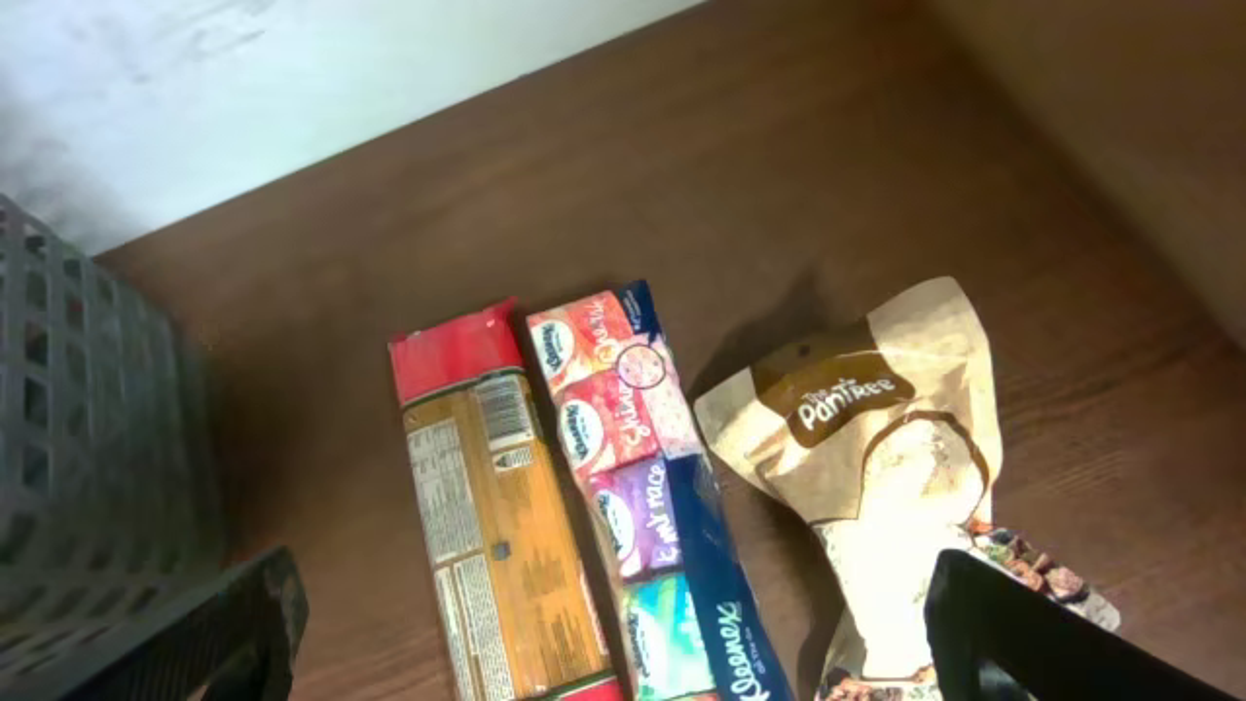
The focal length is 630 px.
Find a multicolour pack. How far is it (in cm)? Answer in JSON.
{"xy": [694, 633], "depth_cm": 28.2}
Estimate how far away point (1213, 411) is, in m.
0.342
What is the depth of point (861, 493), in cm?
30.8
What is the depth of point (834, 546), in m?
0.303
